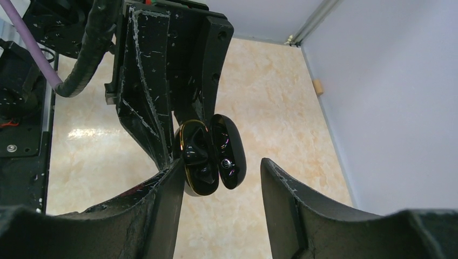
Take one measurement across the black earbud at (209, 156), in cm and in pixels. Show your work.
Actual span ≈ 4.8 cm
Opposite edges: (201, 121), (217, 188)
Span in pixels = sqrt((217 - 201)^2 + (188 - 121)^2) = 69 px
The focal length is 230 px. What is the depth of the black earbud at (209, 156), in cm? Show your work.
Depth = focal length * actual span / span in pixels = 230 * 4.8 / 69 = 16.0 cm
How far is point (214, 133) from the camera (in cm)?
16.2
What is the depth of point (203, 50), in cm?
17.3
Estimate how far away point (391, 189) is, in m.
0.585
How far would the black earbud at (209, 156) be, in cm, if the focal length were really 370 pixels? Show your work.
Depth = focal length * actual span / span in pixels = 370 * 4.8 / 69 = 25.7 cm
